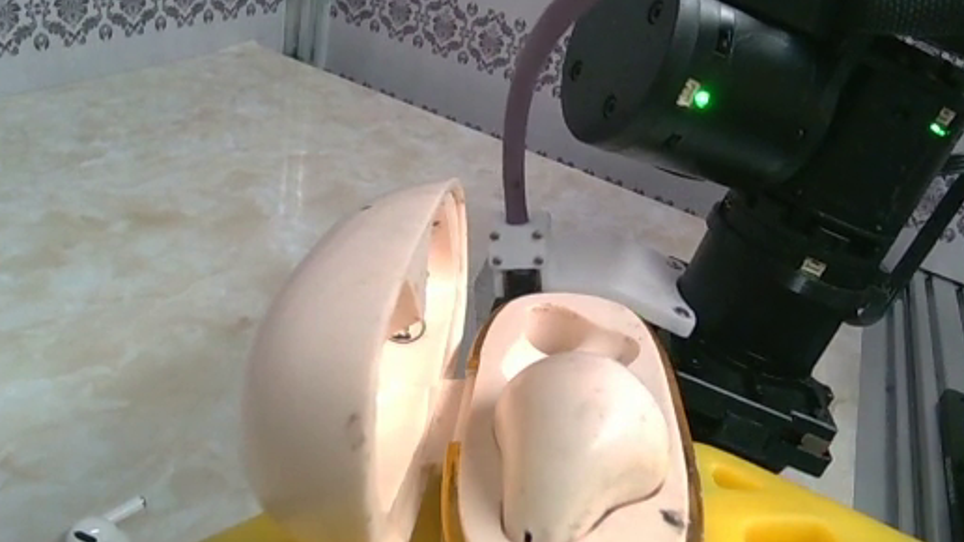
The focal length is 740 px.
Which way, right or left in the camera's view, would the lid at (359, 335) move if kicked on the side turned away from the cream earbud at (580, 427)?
right
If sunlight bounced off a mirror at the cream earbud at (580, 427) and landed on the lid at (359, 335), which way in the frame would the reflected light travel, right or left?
left
